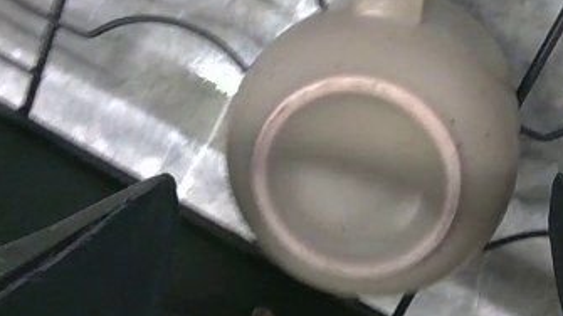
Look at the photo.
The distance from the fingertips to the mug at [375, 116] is 3.4 cm.
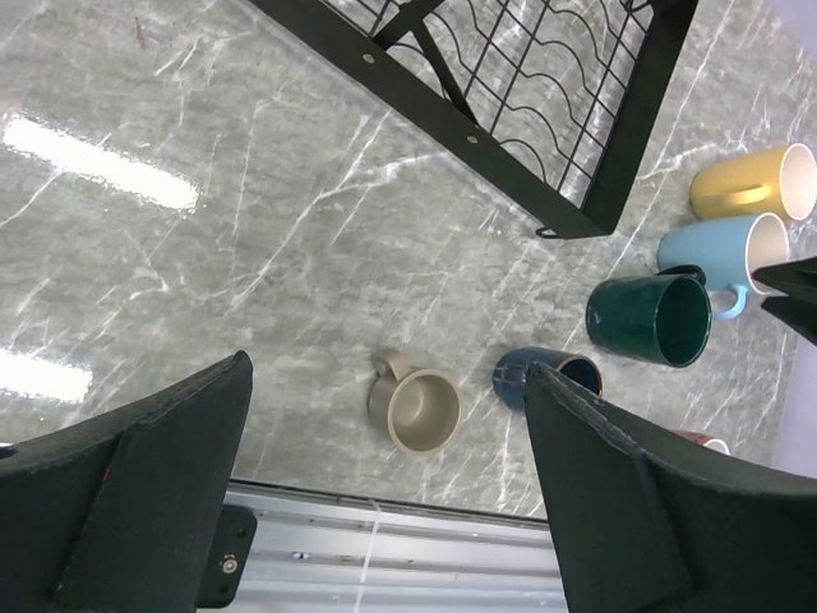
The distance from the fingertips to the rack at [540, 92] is 40.2 cm.
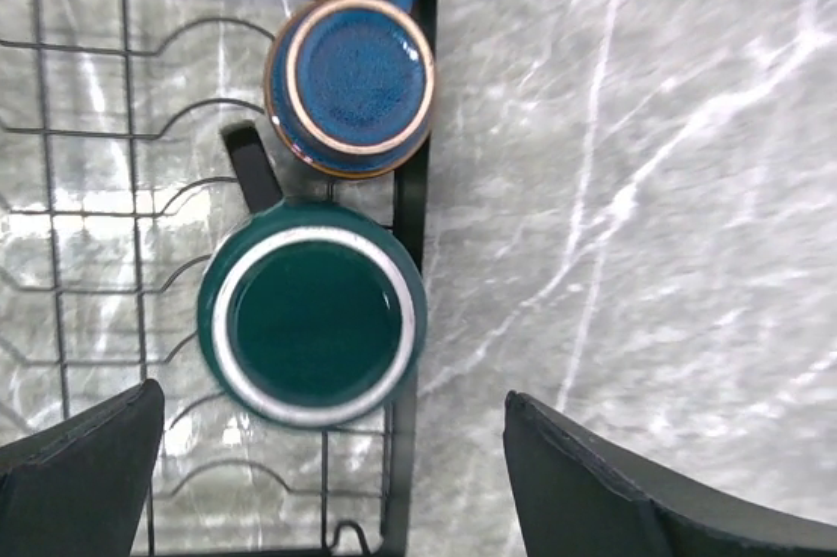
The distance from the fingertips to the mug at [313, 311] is 6.1 cm.
